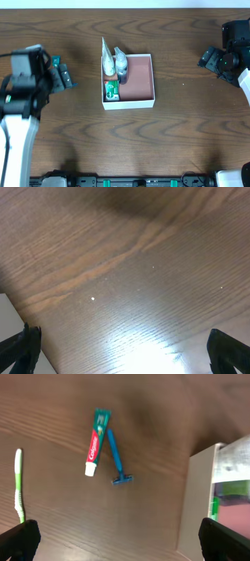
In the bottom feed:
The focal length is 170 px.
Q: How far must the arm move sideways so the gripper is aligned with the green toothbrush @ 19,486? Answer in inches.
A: left 7.2 in
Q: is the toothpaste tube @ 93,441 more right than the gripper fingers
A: no
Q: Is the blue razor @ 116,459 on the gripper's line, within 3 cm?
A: no
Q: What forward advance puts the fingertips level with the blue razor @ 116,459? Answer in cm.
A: about 23.0 cm
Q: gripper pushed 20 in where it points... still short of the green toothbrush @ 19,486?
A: no
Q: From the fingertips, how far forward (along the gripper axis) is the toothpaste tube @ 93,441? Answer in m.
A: about 0.246 m
